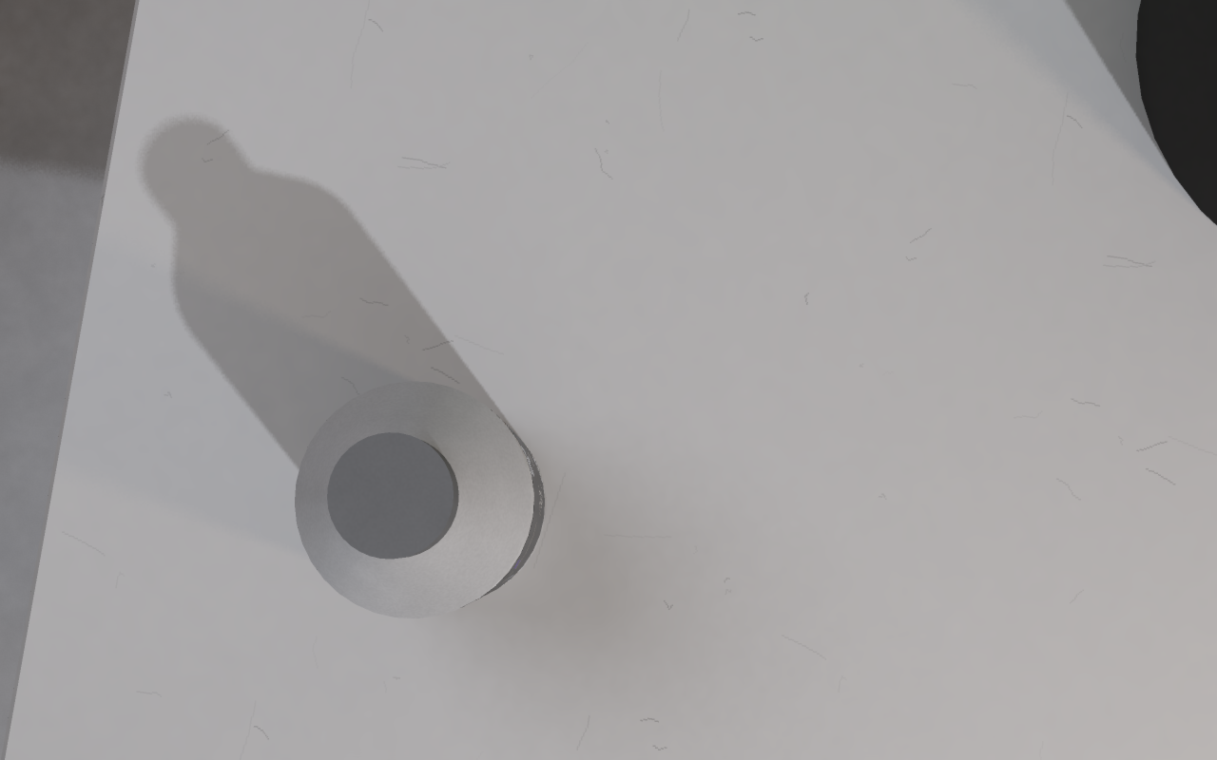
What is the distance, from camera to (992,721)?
1.621ft

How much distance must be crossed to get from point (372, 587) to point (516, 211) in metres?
0.16

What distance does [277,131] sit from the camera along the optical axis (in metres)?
0.51

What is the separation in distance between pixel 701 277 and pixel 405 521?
0.18 meters

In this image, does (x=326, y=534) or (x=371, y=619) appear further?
(x=371, y=619)

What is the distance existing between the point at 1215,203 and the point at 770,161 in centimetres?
14.4

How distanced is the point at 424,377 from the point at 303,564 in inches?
2.85

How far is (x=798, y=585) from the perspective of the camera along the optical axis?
49.8cm

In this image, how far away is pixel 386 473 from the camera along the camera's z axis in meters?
0.36

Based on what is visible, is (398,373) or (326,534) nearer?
(326,534)

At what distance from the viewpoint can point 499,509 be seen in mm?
394

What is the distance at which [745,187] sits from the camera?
51.1 centimetres

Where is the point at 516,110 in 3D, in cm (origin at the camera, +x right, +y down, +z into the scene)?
(-3.1, -9.0, 51.4)

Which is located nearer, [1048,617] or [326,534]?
[326,534]

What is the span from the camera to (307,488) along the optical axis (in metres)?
0.40

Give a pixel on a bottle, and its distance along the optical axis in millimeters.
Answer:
(417, 501), 363 millimeters

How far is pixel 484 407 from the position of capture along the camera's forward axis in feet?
1.33

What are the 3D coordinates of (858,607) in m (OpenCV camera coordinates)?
(0.081, 0.074, 0.498)
